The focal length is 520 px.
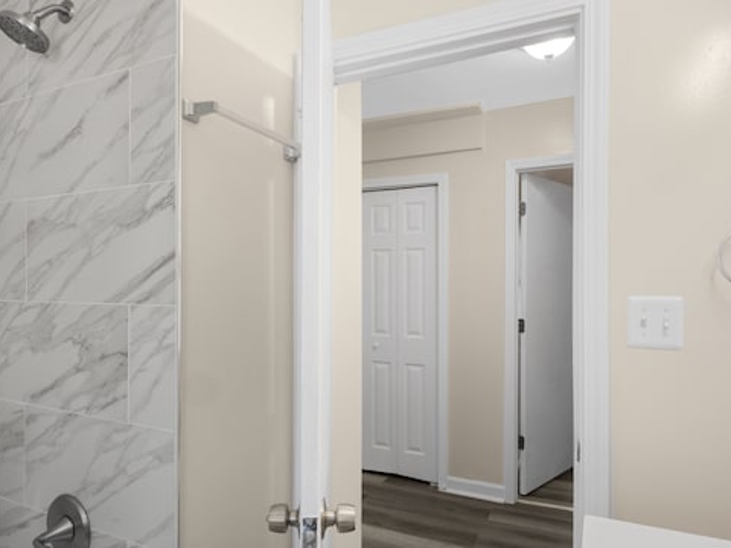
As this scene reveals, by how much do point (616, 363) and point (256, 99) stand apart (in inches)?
34.3

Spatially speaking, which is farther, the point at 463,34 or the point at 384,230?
the point at 384,230

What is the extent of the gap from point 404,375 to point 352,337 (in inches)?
65.2

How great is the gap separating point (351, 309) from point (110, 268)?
95 centimetres

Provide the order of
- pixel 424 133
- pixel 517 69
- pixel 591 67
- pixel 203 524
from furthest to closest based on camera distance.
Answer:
1. pixel 424 133
2. pixel 517 69
3. pixel 591 67
4. pixel 203 524

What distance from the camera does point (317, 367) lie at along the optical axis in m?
0.72

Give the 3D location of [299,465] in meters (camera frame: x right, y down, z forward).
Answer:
(-0.09, 0.26, 0.72)

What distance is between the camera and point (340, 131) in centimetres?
188

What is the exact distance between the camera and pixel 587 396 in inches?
43.8

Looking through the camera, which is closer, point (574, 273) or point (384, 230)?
point (574, 273)

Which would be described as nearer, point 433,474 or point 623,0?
point 623,0

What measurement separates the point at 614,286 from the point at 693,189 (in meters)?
0.24

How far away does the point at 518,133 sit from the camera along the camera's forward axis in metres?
3.16

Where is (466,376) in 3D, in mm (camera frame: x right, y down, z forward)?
(621, 636, 3287)

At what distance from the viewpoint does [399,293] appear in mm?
3478

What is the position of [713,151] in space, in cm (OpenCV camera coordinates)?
(67, -24, 105)

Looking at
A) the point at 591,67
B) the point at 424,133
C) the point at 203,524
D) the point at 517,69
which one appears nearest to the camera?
the point at 203,524

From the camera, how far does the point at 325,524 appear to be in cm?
71

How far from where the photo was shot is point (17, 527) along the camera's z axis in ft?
3.93

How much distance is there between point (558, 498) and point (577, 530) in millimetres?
2290

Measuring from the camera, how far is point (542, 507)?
3.10 meters

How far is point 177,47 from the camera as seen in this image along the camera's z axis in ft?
3.38

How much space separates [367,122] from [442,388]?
178cm
